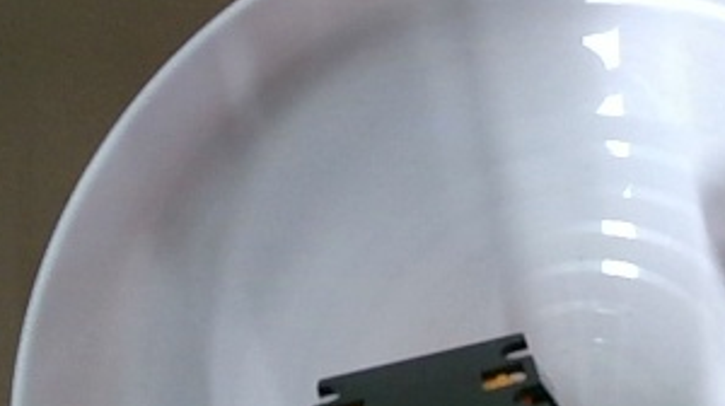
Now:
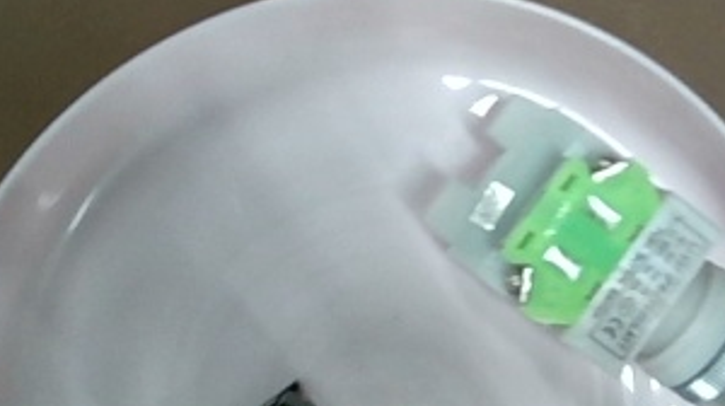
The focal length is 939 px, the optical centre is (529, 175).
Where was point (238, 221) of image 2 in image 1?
[511, 123]
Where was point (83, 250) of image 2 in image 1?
[333, 76]
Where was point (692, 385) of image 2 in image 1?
out of view
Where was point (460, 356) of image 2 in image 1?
[677, 387]
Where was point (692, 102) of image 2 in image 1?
out of view
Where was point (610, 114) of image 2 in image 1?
out of view
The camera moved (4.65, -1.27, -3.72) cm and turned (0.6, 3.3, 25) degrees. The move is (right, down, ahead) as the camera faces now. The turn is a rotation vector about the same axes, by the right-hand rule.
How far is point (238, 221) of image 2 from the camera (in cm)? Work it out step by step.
In image 1: (511, 123)
Lens distortion: small
Without the rotation = (511, 123) rotated by (-0.6, -3.3, -25) degrees = (440, 157)
Shift in x = 440 - 238 = 202 px
Pixels from centre = 440 - 529 = -89 px
Depth = (focal length * move right - pixels from centre * move ahead) / shift = (939 * 4.65 - (-89) * (-3.72)) / 202 = (4366.35 - 331.08) / 202 = 4035.27 / 202 = 20.0 cm
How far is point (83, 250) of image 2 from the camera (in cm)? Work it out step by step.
In image 1: (333, 76)
Lens distortion: small
Without the rotation = (333, 76) rotated by (-0.6, -3.3, -25) degrees = (256, 189)
Shift in x = 256 - 83 = 173 px
Pixels from centre = 256 - 529 = -273 px
Depth = (focal length * move right - pixels from centre * move ahead) / shift = (939 * 4.65 - (-273) * (-3.72)) / 173 = (4366.35 - 1015.56) / 173 = 3350.79 / 173 = 19.4 cm
